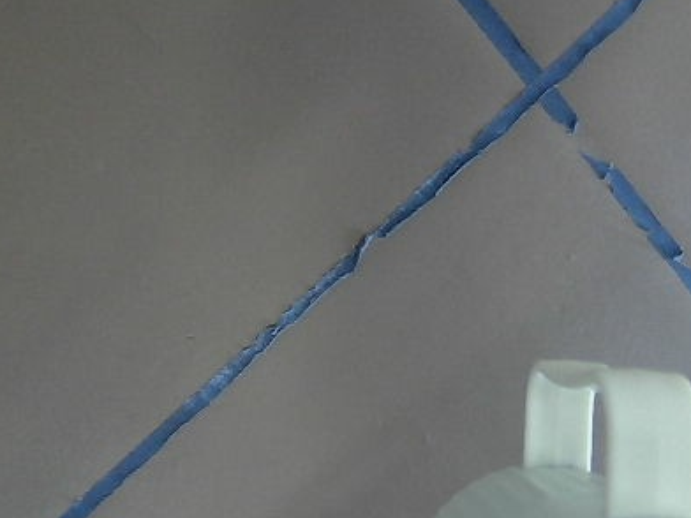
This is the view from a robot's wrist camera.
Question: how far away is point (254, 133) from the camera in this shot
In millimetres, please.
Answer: 373 millimetres.

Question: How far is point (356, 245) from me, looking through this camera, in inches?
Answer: The depth is 15.7 inches.

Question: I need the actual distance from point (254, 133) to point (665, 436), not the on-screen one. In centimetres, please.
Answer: Estimated: 25.3 centimetres.

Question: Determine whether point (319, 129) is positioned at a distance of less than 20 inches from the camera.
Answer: yes

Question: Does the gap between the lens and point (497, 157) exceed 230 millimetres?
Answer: yes

